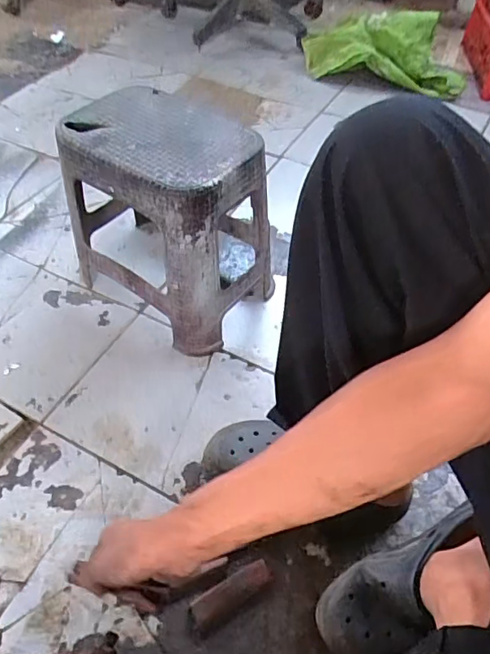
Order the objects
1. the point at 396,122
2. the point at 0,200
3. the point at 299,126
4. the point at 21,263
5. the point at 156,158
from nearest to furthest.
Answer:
the point at 396,122 < the point at 156,158 < the point at 21,263 < the point at 0,200 < the point at 299,126

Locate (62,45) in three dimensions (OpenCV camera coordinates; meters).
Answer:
(-0.546, -0.841, 1.527)

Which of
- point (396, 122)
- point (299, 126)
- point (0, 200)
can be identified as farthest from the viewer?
point (299, 126)

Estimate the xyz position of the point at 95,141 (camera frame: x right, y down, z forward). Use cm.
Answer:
(-20.7, -25.7, 70.9)

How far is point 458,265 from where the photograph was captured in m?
0.370

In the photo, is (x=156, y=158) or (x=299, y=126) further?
(x=299, y=126)

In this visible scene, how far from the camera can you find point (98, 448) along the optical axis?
742 mm

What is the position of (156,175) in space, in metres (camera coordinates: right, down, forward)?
(-0.115, -0.196, 0.663)

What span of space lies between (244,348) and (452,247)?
522mm

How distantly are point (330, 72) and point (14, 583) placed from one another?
1418 mm

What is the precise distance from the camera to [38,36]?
1.584m

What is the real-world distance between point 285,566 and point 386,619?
0.426ft

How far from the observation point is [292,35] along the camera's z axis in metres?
1.534

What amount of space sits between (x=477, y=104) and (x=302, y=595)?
131.9 centimetres

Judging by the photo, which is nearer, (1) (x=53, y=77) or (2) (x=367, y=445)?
(2) (x=367, y=445)

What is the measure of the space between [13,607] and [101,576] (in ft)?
0.884

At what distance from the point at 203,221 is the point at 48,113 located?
0.897m

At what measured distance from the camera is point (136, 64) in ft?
4.701

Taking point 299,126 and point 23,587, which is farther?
point 299,126

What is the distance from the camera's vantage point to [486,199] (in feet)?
1.192

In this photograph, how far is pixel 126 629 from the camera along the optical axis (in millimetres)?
591

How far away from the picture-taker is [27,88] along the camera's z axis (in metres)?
1.408

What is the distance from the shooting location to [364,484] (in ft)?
1.214
